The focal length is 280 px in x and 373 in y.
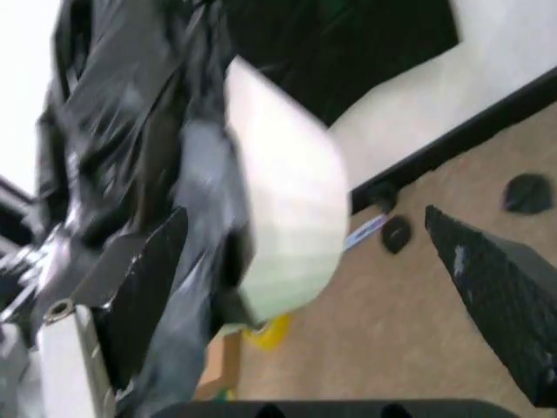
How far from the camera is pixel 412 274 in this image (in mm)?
526

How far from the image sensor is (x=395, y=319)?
0.515 metres

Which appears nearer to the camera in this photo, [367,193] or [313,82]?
[313,82]

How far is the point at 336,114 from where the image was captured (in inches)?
19.62

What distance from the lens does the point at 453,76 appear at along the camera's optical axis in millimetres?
472

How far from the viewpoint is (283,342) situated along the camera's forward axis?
660 mm

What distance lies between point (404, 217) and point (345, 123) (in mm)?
193

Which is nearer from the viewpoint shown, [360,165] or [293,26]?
[293,26]

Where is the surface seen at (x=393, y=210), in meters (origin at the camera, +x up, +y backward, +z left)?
(0.002, -0.603, -0.253)

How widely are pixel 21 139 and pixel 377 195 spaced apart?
0.779 meters

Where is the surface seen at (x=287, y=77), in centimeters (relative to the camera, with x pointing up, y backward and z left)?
(16.0, -45.1, -2.0)

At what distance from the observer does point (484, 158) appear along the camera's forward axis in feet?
1.710

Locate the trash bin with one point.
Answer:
(287, 226)

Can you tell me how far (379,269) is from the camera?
0.575 m

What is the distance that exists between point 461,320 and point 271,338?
0.382 meters

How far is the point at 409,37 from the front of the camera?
0.405 m

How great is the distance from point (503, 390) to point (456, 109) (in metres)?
0.345
